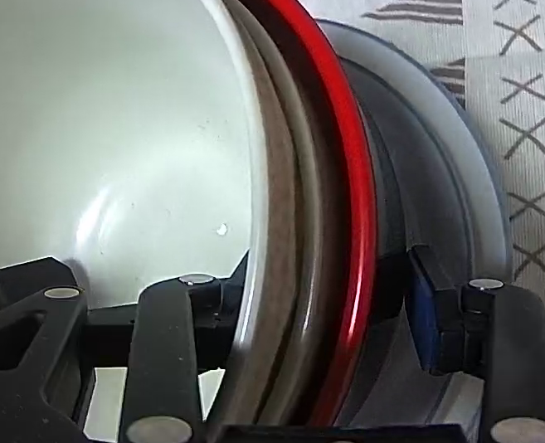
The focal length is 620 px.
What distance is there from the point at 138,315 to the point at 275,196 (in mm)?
30

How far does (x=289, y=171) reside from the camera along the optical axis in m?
0.11

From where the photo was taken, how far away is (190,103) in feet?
0.54

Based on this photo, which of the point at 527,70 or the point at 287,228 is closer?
the point at 287,228

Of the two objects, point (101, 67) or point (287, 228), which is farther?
point (101, 67)

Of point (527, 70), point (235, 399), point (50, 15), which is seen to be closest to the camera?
point (235, 399)

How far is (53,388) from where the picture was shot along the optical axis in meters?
0.07

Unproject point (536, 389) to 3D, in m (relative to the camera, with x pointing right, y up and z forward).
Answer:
(0.030, -0.021, 0.067)

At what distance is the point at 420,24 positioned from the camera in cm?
23.8

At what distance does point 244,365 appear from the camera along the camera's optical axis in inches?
3.73

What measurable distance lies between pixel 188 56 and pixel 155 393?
0.10 meters

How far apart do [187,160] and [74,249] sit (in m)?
0.05

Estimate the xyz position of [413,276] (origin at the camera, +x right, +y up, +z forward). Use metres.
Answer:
(0.027, -0.011, 0.119)

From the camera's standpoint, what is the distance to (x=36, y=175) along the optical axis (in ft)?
0.60

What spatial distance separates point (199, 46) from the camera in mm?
146

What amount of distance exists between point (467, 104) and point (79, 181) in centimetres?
14.0

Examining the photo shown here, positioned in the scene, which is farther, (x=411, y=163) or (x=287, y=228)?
(x=411, y=163)

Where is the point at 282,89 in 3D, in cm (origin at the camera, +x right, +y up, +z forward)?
(0.2, 2.5, 11.5)

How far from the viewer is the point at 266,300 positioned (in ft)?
0.32

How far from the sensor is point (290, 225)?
0.342 ft

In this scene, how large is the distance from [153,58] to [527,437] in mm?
133

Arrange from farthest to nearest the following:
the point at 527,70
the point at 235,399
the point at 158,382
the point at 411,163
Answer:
the point at 527,70 → the point at 411,163 → the point at 235,399 → the point at 158,382
